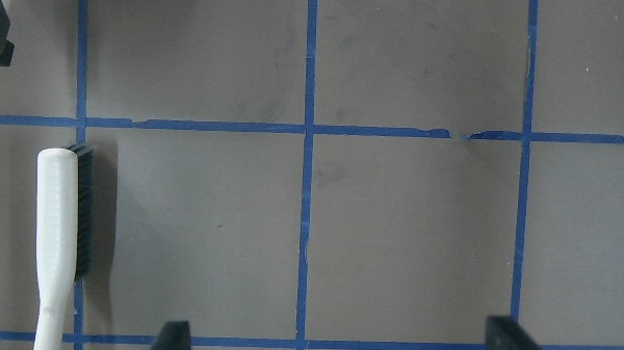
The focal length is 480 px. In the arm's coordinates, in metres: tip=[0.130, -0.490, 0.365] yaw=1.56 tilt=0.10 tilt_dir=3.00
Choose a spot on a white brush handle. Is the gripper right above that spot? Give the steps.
White brush handle: pixel (55, 164)
Spot straight below the gripper: (308, 208)
Error right in the image ~ -0.244 m
Error up in the image ~ 0.053 m
Image right, in the arm's axes = (cos(yaw), sin(yaw)) = (cos(1.56), sin(1.56)) = (0.011, 1.000)
Image up, in the arm's axes = (-sin(yaw), cos(yaw)) = (-1.000, 0.011)
Move = error right * image right + error up * image up = -0.244 * (0.011, 1.000) + 0.053 * (-1.000, 0.011) = (-0.056, -0.243) m
New position = tip + move = (0.130, -0.490) + (-0.056, -0.243) = (0.074, -0.733) m
Length of the move = sqrt((-0.056)**2 + (-0.243)**2) = 0.249 m
Lined up (within 0.02 m)? 0.249 >= 0.02, so no
